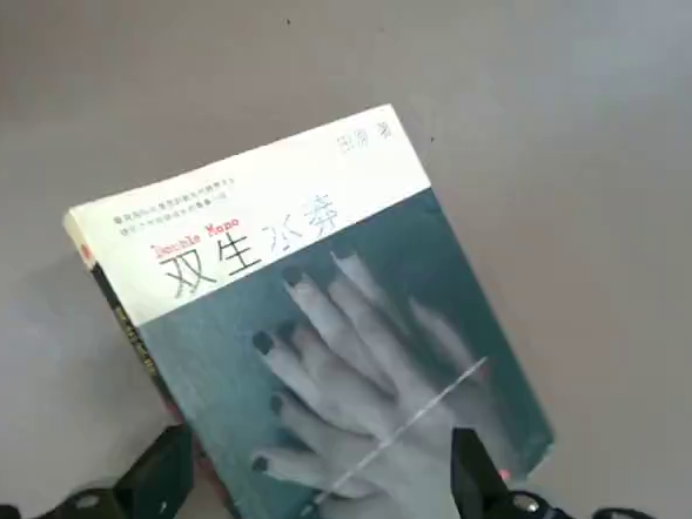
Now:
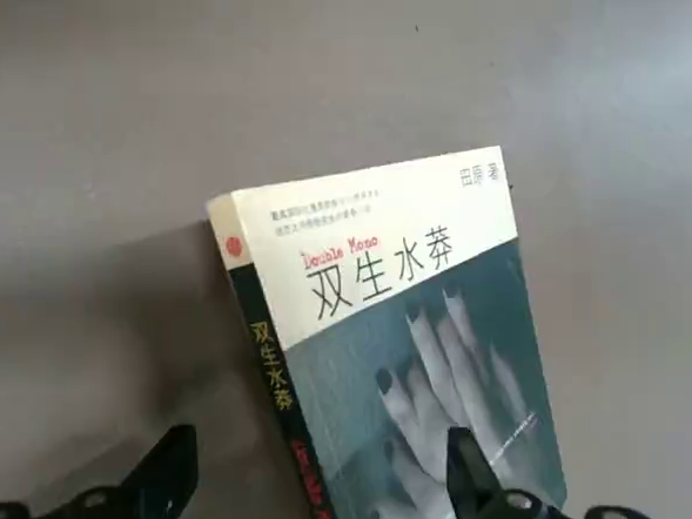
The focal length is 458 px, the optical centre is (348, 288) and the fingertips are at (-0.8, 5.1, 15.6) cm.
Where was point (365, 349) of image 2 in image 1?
[237, 317]
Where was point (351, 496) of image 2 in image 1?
[228, 444]
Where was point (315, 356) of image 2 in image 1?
[175, 329]
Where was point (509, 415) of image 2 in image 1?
[446, 361]
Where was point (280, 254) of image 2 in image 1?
[127, 250]
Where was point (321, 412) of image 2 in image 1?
[185, 375]
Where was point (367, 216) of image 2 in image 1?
[224, 202]
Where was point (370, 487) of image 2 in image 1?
[252, 436]
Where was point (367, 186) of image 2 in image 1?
[220, 176]
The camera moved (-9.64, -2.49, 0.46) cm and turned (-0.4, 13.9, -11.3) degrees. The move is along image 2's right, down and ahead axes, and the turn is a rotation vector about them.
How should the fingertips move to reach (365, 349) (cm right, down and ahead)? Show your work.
Match in image 1: (237, 317)
Lens distortion: small
Corrected for the turn = (237, 317) rotated by (0.4, -13.9, 11.3) degrees = (106, 280)
Disparity in x = 106 - 365 = -259 px
Pixels from centre = 106 - 348 = -242 px
Depth = (focal length * move right - pixels from centre * move ahead) / disparity = (458 * (-9.64) - (-242) * 0.46) / (-259) = (-4415.12 - (-111.32)) / (-259) = -4303.8 / (-259) = 16.6 cm
Right of the camera = (x - centre x) * depth / focal length = (365 - 348) * 16.6 / 458 = 0.6 cm
Down from the camera = (y - centre y) * depth / focal length = (349 - 288) * 16.6 / 458 = 2.2 cm
Offset = (right, down, depth) - fingertips = (0.6, 2.2, 16.6) - (-0.8, 5.1, 15.6) = (1.4, -2.9, 1.0) cm
If I closed now, would that point be between the fingertips? no
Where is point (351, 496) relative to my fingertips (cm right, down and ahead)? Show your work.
Match in image 1: (228, 444)
Lens distortion: small
Corrected for the turn = (228, 444) rotated by (0.4, -13.9, 11.3) degrees = (67, 416)
Disparity in x = 67 - 351 = -284 px
Pixels from centre = 67 - 348 = -281 px
Depth = (focal length * move right - pixels from centre * move ahead) / disparity = (458 * (-9.64) - (-281) * 0.46) / (-284) = (-4415.12 - (-129.26)) / (-284) = -4285.86 / (-284) = 15.1 cm
Right of the camera = (x - centre x) * depth / focal length = (351 - 348) * 15.1 / 458 = 0.1 cm
Down from the camera = (y - centre y) * depth / focal length = (496 - 288) * 15.1 / 458 = 6.9 cm
Offset = (right, down, depth) - fingertips = (0.1, 6.9, 15.1) - (-0.8, 5.1, 15.6) = (0.9, 1.8, -0.5) cm
If I closed now, would that point be between the fingertips? maybe
